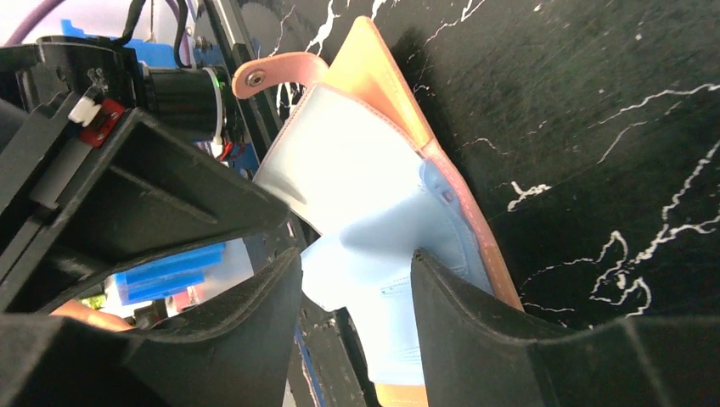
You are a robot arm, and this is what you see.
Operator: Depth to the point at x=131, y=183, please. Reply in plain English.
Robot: I'd estimate 14.4 cm.
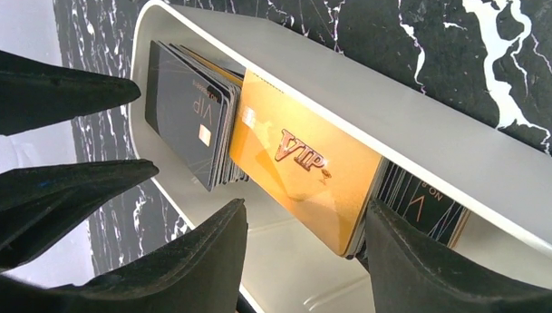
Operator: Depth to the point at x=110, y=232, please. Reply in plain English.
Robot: I'd estimate 60.6 cm.
